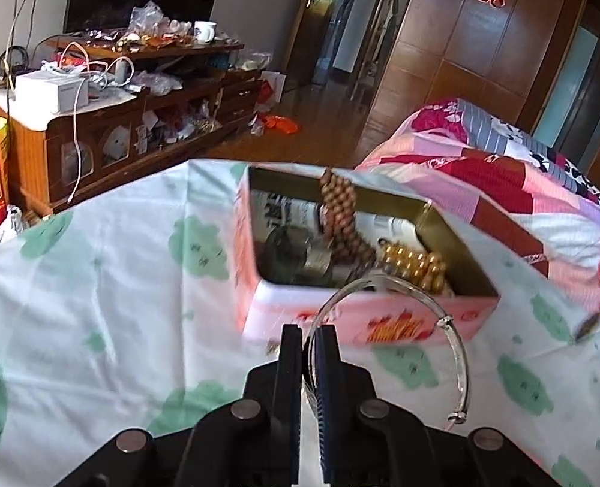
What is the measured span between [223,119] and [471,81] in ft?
6.67

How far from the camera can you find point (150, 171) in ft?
4.62

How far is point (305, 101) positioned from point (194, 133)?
184.8 cm

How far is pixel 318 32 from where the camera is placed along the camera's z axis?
10.618 feet

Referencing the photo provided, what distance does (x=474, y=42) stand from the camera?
237.7 cm

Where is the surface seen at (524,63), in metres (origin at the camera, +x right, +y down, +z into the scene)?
(1.787, -1.432, 2.281)

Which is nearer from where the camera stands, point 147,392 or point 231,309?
point 147,392

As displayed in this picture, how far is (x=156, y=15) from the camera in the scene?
3.656 feet

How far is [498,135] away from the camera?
1173mm

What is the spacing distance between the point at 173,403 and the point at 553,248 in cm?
72.8

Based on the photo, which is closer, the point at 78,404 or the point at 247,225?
the point at 78,404

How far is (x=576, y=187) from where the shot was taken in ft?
3.62

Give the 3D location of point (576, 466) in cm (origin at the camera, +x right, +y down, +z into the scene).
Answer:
(20.8, 17.0, 17.9)

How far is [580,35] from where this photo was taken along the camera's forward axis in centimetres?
240.3

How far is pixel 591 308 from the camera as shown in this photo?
504mm

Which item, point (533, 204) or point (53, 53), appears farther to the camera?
point (53, 53)

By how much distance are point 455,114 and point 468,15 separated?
1817 millimetres

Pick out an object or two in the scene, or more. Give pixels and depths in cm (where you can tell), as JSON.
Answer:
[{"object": "cluttered wooden cabinet", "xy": [120, 127], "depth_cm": 112.6}, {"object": "small pendant", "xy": [585, 328], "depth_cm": 31.3}, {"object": "thin silver bangle", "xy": [426, 307]}, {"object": "pink tin box", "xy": [360, 325], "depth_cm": 23.1}]
